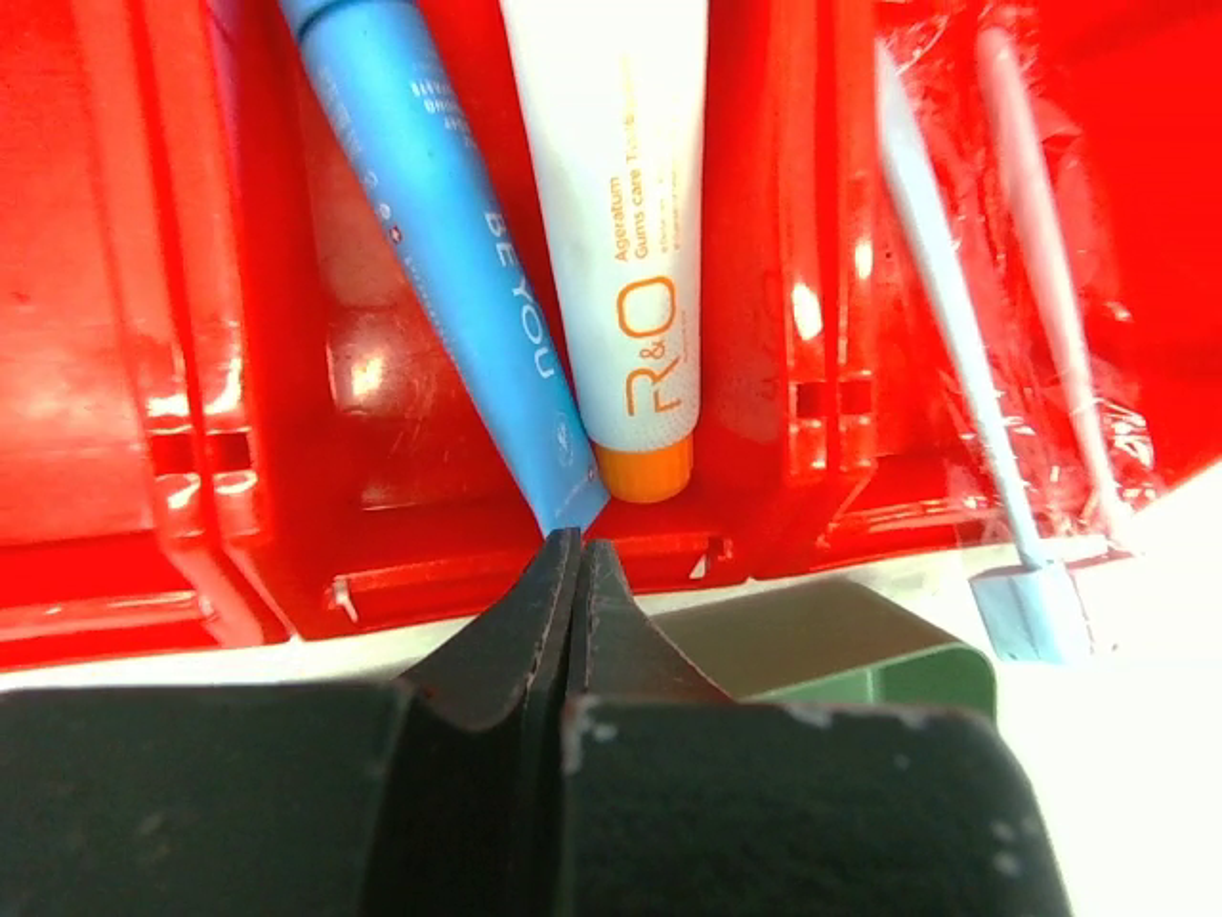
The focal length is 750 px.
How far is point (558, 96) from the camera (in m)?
0.143
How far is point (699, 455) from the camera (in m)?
0.201
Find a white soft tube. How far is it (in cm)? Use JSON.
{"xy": [608, 75], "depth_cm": 14.0}
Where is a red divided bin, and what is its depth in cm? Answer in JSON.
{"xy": [249, 457], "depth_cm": 13.5}
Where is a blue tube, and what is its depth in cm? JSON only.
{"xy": [371, 58], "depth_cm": 14.1}
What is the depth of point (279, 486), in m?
0.142
